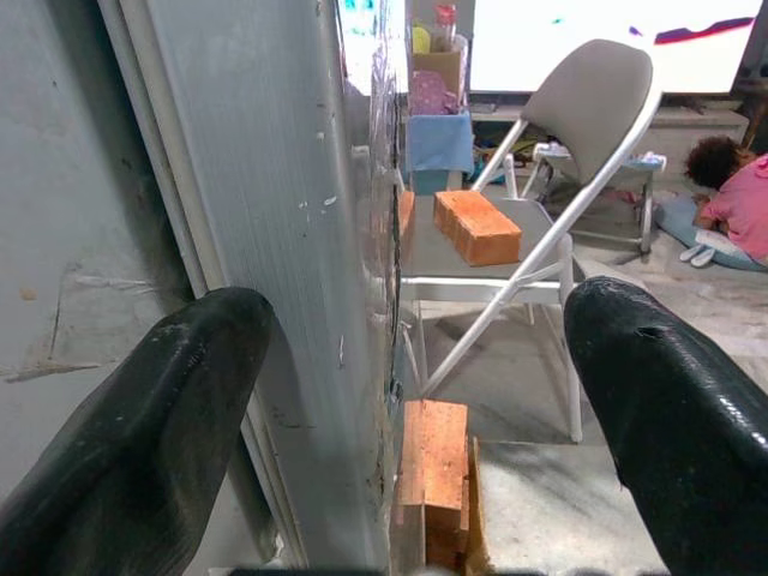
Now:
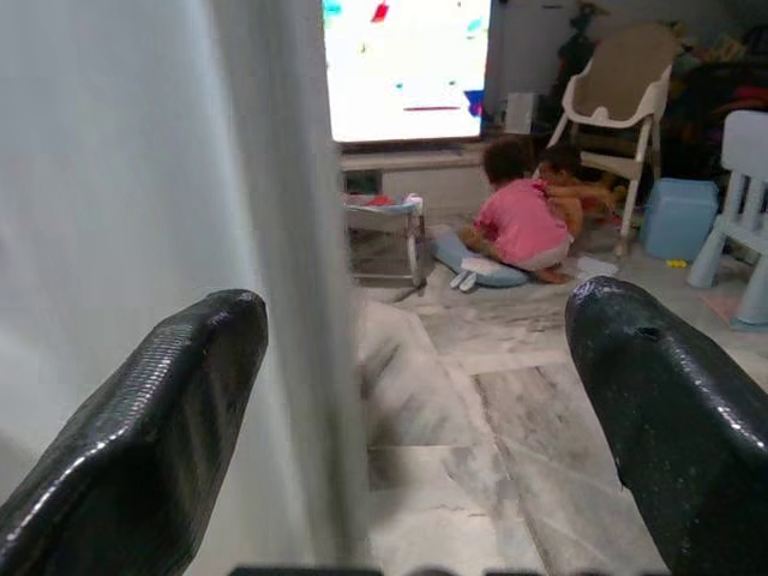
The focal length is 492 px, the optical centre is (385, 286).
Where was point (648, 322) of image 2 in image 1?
on the gripper
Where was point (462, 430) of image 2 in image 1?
hidden
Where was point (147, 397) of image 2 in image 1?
on the gripper
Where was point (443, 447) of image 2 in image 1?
hidden
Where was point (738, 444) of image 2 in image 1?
on the gripper
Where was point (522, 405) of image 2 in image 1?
out of view
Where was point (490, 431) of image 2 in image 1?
hidden
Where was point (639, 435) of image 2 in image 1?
on the gripper
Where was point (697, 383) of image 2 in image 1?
on the gripper
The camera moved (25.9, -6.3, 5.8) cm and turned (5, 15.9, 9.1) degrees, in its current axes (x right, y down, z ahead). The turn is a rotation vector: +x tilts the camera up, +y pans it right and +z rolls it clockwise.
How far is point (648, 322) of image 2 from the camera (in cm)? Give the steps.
Match in image 1: it moves with the camera, so can't triangulate
Depth by eye ≈ 7.9 cm
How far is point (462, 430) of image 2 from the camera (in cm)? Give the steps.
Match in image 1: hidden, so can't triangulate
Depth by eye ≈ 120.3 cm
